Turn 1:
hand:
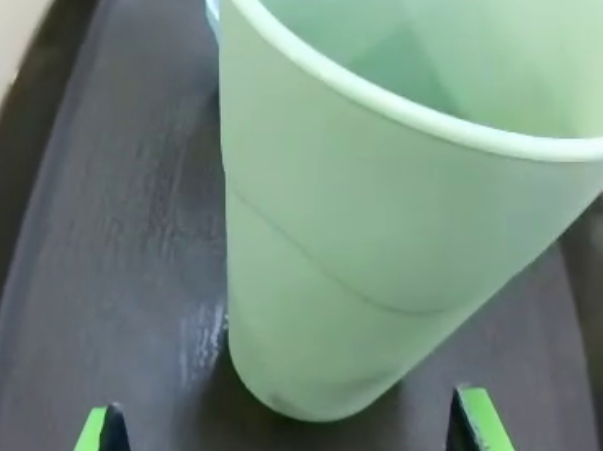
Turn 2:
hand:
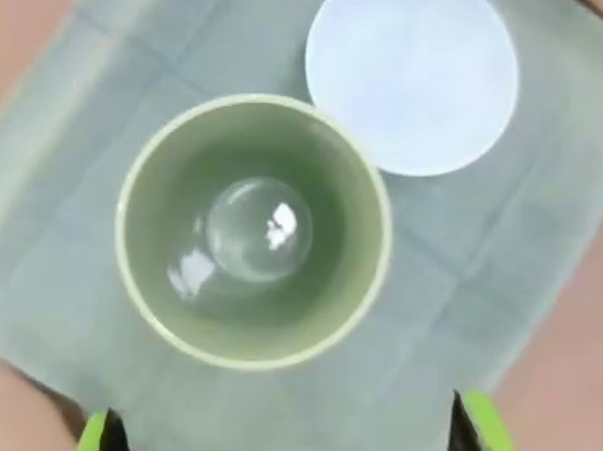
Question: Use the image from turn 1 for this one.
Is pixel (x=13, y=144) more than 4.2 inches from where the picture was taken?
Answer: yep

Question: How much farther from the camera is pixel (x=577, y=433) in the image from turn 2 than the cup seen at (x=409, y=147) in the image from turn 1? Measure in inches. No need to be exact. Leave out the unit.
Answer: 11

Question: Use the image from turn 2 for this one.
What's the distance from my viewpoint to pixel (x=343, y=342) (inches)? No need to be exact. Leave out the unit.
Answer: 14

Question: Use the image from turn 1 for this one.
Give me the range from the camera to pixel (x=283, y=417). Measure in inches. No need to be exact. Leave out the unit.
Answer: 8

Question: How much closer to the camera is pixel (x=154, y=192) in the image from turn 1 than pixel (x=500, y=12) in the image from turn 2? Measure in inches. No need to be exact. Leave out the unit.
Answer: 4

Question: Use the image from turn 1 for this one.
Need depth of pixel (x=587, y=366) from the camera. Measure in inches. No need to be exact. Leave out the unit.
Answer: 9

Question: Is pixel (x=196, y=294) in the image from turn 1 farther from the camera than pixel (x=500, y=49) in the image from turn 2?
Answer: nope

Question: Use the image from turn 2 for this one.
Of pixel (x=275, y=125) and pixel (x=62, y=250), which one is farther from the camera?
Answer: pixel (x=62, y=250)

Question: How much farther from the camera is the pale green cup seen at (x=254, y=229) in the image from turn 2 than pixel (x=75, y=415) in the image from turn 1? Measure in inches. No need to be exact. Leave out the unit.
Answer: 5

